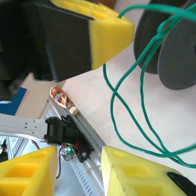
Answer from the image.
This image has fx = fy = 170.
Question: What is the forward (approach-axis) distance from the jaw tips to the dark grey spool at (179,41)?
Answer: I'd say 7.3 inches.

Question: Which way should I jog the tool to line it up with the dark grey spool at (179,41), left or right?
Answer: Pretty sure it's right.

